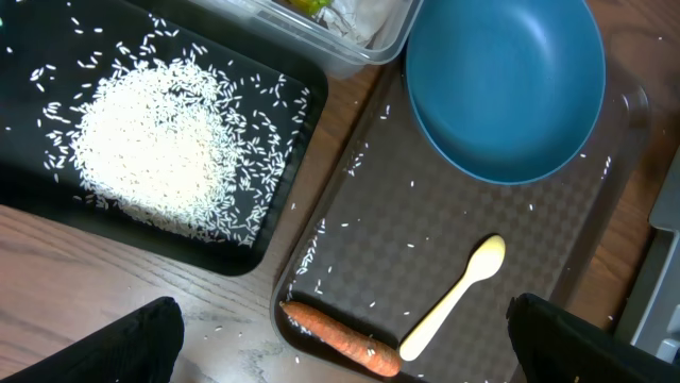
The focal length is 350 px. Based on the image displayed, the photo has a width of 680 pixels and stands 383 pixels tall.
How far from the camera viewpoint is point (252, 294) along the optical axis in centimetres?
32.0

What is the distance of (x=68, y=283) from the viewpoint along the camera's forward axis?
28.9cm

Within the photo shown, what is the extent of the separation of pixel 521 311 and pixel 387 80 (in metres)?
0.278

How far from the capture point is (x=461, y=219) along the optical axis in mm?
357

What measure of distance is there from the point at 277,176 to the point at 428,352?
0.784 feet

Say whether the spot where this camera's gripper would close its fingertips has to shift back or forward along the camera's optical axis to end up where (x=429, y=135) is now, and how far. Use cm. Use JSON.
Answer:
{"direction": "forward", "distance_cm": 20.4}

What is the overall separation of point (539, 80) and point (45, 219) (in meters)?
0.479

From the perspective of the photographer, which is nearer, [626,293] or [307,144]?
[307,144]

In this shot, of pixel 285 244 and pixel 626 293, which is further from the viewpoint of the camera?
pixel 626 293

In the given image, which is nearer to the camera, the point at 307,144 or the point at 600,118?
the point at 307,144

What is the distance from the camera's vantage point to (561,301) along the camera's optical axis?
385 millimetres

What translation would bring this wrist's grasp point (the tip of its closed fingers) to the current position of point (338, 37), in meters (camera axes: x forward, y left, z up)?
(0.133, 0.002, 0.136)

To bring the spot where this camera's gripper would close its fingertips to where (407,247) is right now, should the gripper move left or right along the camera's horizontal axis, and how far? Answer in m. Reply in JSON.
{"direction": "right", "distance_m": 0.066}

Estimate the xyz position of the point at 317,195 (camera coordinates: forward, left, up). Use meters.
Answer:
(0.327, 0.024, -0.003)

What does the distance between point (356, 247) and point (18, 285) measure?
11.29 inches

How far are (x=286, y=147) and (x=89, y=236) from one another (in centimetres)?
18.3

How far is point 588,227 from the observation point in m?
0.390

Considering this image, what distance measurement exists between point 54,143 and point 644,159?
0.607 meters

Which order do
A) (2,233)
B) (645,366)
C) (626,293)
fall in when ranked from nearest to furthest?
(645,366), (2,233), (626,293)

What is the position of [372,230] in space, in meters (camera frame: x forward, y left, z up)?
(0.338, -0.029, -0.037)

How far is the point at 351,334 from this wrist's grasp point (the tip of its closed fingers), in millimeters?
253

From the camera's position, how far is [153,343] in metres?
0.082

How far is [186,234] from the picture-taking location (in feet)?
0.994

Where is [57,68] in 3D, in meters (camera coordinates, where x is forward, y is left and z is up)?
(0.275, 0.229, 0.100)

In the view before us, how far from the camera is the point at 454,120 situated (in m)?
0.346

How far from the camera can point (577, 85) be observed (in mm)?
339

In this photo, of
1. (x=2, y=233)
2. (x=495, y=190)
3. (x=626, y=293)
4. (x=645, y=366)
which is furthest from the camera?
(x=626, y=293)
